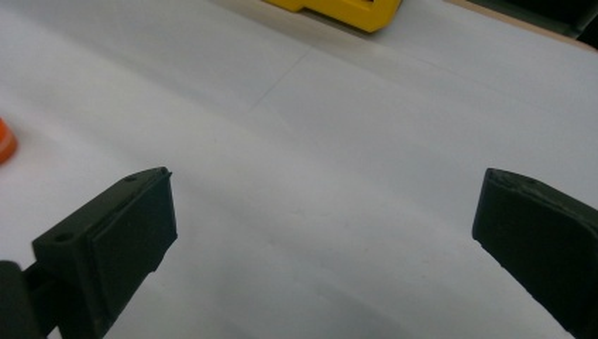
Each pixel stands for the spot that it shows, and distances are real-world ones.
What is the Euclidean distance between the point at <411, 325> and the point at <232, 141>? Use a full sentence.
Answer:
The Euclidean distance from the point at <411, 325> to the point at <232, 141> measures 5 in.
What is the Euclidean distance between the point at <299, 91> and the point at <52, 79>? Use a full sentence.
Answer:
The Euclidean distance from the point at <299, 91> to the point at <52, 79> measures 5 in.
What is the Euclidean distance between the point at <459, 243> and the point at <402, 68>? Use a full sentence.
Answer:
The Euclidean distance from the point at <459, 243> to the point at <402, 68> measures 6 in.
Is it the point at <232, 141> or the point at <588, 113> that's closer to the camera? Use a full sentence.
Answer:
In this photo, of the point at <232, 141> and the point at <588, 113>, the one closer to the camera is the point at <232, 141>.
